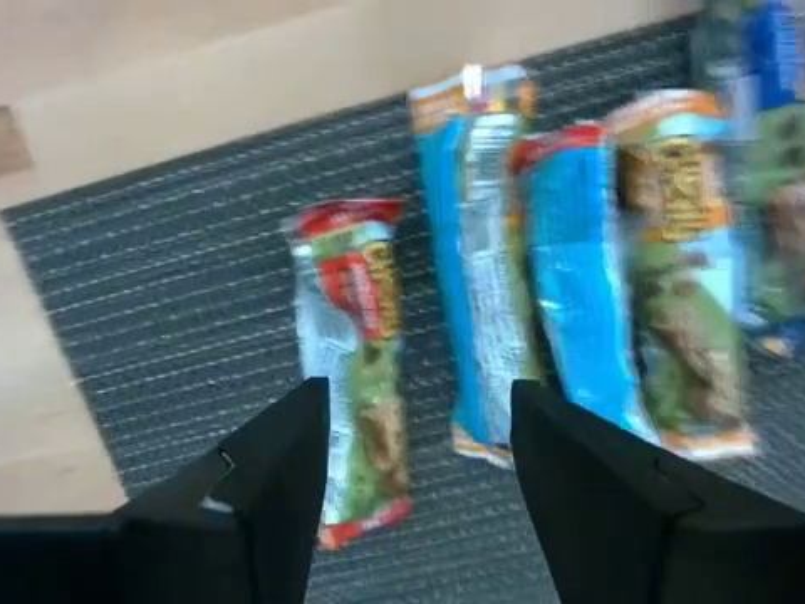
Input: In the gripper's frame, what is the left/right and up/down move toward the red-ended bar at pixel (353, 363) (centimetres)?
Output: left by 1.6 centimetres, down by 2.8 centimetres
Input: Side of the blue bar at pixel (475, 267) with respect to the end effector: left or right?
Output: right
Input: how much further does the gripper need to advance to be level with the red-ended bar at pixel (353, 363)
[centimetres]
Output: 7.6 centimetres
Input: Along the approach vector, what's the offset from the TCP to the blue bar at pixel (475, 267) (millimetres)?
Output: 73 millimetres
